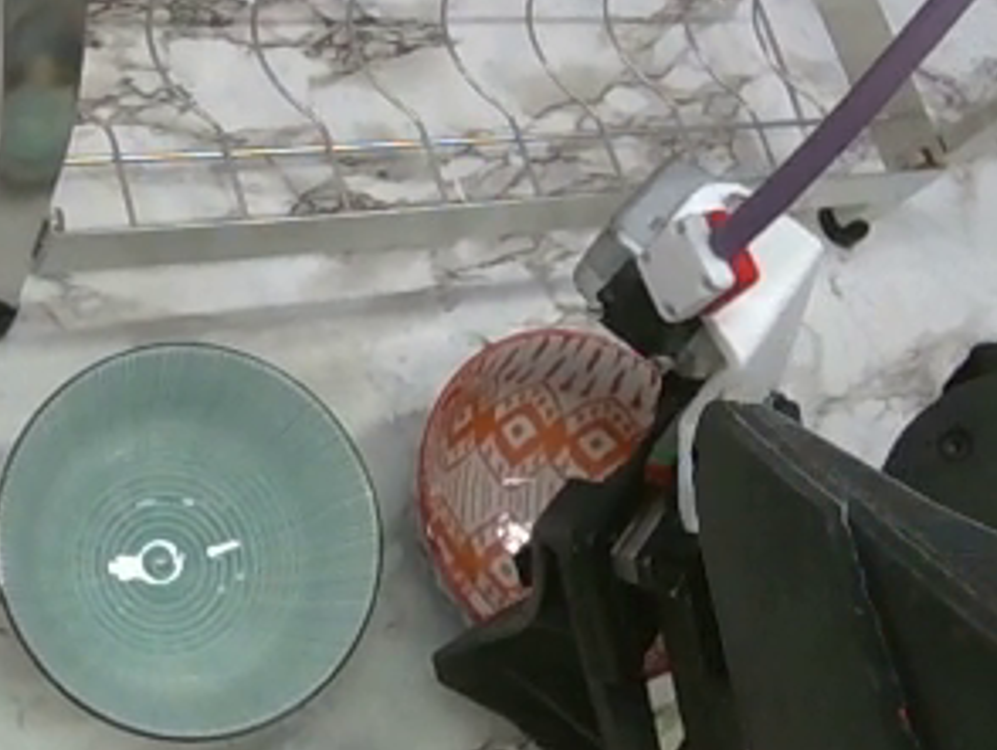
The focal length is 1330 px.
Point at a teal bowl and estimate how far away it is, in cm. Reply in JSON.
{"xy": [191, 527], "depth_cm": 42.4}
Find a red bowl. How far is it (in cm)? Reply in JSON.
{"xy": [544, 408], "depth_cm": 47.8}
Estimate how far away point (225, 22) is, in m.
0.525
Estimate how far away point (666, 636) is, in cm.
32.8
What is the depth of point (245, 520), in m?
0.422
